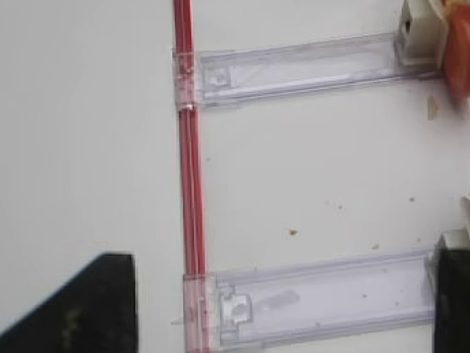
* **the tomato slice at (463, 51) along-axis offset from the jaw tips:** 22.5 cm
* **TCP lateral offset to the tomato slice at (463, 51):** Right: 9.2 cm
